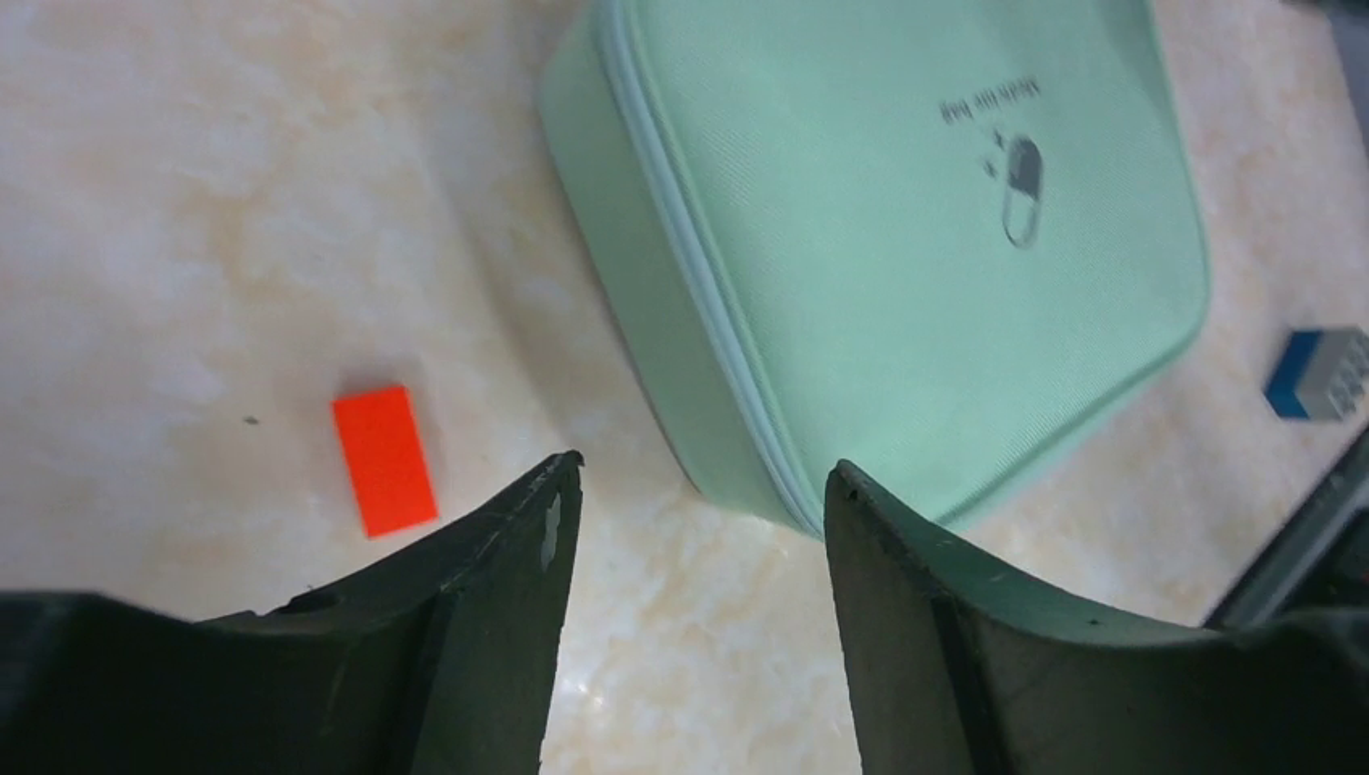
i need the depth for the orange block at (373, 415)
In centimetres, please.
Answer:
From the viewpoint of this photo, the orange block at (373, 415) is 24.1 centimetres away.
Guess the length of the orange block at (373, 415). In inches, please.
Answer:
The real-world length of the orange block at (373, 415) comes to approximately 1.9 inches.
